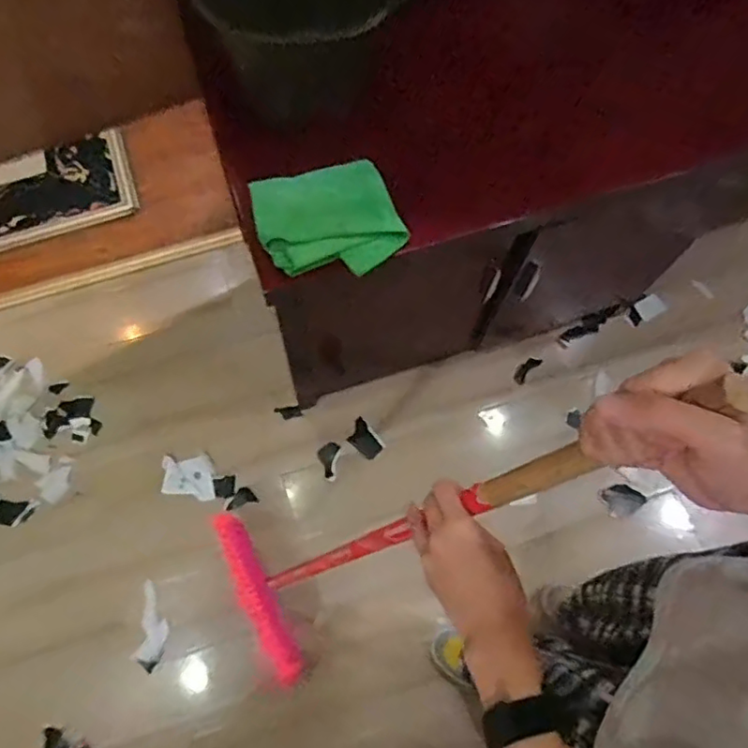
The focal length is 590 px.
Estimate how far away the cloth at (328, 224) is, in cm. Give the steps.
Edges: (256, 236), (396, 208)
Actual size: about 19.9 cm
Apparent size = sqrt((396 - 256)^2 + (236 - 208)^2) = 143 px
Depth = focal length * actual size / apparent size = 590 * 19.9 / 143 = 82.1 cm
